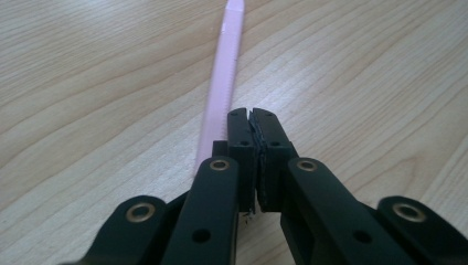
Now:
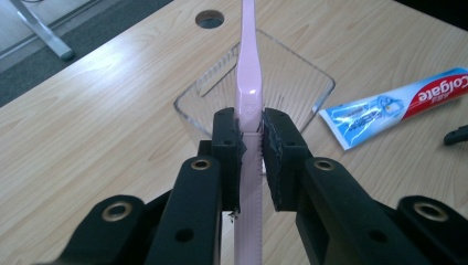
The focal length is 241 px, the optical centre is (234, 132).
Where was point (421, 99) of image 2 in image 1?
out of view
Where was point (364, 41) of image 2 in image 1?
out of view
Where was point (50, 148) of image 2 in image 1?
out of view
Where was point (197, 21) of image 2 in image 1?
out of view
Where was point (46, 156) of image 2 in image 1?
out of view
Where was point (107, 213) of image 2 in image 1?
on the gripper
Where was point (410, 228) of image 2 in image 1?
on the gripper
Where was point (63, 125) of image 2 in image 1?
out of view
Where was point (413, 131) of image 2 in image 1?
out of view
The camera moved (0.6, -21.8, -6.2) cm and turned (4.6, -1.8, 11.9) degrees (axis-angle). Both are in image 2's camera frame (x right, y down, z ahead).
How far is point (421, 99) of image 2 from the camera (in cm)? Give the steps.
Same point in image 1: out of view, so can't triangulate
Depth ≈ 28.6 cm
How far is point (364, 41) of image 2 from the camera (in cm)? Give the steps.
Same point in image 1: out of view, so can't triangulate
Depth ≈ 37.4 cm
